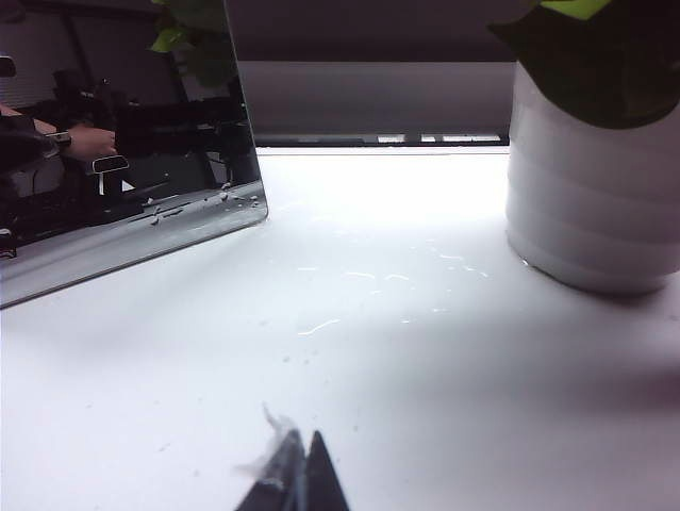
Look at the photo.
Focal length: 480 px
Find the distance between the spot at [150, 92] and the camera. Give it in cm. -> It's roughly 30.0 cm from the lens.
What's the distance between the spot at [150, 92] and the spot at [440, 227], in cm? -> Somewhere around 22.1 cm.
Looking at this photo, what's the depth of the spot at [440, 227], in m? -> Its depth is about 0.372 m.
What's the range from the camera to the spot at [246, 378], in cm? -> Around 25.9 cm.
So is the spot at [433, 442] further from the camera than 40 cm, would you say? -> No.
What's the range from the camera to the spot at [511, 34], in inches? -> The camera is 7.1 in from the spot at [511, 34].
